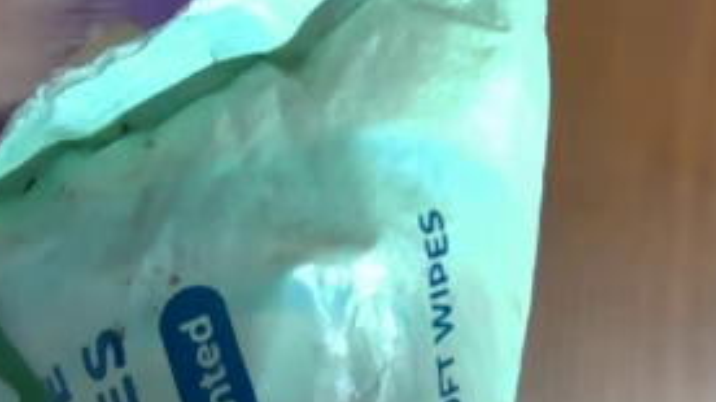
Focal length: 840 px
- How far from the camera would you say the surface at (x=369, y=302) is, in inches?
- About 3 inches.
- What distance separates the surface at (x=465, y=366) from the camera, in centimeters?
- About 8 centimeters.
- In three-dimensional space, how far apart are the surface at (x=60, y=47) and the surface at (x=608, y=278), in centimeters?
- About 15 centimeters.
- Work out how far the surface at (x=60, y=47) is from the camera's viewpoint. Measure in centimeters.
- About 20 centimeters.
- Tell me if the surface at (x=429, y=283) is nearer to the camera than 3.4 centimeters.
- No.
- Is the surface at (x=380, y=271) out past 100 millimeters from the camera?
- No.
